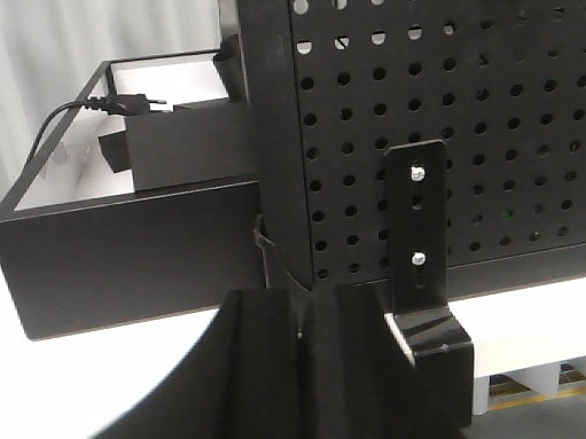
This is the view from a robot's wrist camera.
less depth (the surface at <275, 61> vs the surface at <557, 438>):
The surface at <275, 61>
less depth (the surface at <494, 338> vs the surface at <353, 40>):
The surface at <353, 40>
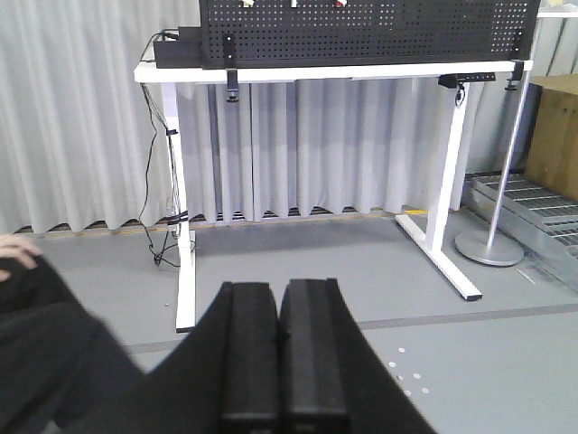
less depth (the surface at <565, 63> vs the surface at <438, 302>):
The surface at <438, 302>
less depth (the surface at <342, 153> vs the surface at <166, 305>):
The surface at <166, 305>
